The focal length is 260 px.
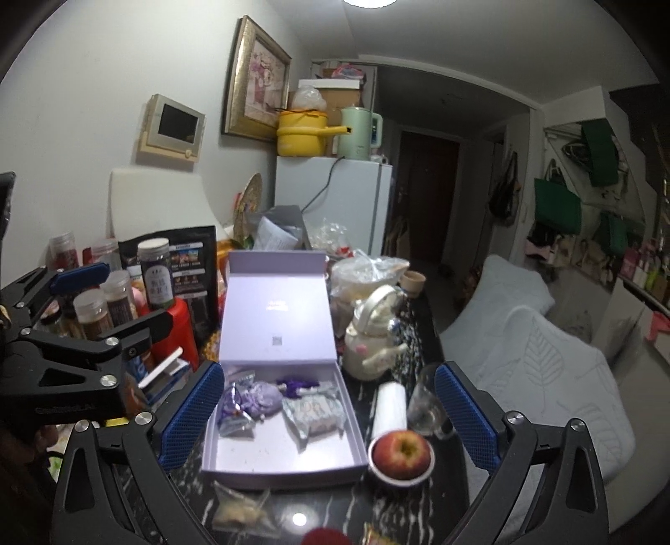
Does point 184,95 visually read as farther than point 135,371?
Yes

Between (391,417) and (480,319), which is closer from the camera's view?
(391,417)

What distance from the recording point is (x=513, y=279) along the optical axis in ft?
2.443

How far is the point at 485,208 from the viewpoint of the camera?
2.567m

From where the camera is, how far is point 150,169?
489 millimetres

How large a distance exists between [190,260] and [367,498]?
1.755ft

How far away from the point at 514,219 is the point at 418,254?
7.177 ft

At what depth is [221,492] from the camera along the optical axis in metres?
0.230

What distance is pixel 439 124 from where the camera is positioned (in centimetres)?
272.2

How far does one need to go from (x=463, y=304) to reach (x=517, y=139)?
1.649 meters

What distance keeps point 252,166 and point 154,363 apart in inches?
35.79

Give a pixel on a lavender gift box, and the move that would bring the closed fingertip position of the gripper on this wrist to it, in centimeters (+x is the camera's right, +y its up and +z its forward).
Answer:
(278, 457), offset (-8.0, -22.5, 19.7)

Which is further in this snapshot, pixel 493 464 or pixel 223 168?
pixel 223 168

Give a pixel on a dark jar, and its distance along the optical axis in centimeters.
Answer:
[156,271], 35.7 centimeters

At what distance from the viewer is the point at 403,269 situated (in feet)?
1.898

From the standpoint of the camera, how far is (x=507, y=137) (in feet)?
5.554

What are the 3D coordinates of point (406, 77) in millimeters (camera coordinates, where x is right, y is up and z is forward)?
(596, 1617, 1454)

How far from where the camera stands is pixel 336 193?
1.065 m

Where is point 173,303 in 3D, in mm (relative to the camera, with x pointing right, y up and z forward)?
(-283, -32, 407)

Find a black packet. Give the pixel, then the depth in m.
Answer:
(197,268), 0.488 m
